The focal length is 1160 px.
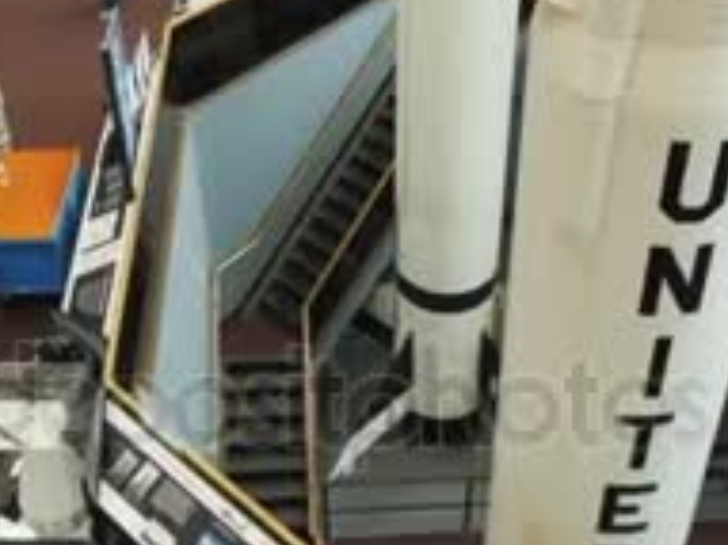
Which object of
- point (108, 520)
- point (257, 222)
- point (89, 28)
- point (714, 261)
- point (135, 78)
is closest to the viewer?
point (714, 261)

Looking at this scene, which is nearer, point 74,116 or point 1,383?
point 1,383

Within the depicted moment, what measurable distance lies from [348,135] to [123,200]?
9.23ft

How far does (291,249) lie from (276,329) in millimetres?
677

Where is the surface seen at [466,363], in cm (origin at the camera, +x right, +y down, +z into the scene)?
(69, 60, 794)

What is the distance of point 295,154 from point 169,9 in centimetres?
334

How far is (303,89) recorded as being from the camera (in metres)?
9.28

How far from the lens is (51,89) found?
10.9 meters

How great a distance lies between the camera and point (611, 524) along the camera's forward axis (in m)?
4.23

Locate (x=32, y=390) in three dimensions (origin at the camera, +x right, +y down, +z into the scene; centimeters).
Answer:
(-192, 67, 675)

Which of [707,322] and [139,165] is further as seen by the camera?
[139,165]

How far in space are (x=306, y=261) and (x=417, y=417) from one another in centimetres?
185

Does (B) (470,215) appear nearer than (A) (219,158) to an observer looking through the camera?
Yes

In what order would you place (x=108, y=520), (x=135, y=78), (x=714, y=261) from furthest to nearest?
(x=135, y=78) → (x=108, y=520) → (x=714, y=261)

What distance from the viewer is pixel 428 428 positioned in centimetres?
816

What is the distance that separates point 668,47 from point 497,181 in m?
4.06

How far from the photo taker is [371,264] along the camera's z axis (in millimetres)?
9019

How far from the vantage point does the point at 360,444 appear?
791cm

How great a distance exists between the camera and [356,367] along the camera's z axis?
9.09 meters

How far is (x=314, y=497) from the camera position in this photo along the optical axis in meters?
7.83

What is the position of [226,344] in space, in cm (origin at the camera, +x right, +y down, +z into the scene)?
(-110, 56, 927)

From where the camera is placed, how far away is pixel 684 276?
343cm

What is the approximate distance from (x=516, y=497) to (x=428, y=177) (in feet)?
9.22
